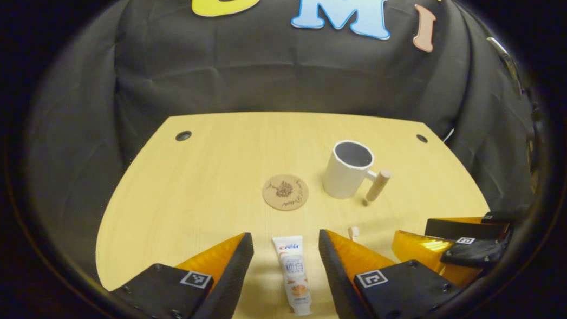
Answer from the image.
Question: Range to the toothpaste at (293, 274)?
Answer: 20.9 cm

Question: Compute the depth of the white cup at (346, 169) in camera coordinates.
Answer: 27.8 cm

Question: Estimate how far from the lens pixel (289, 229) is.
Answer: 29.0 cm

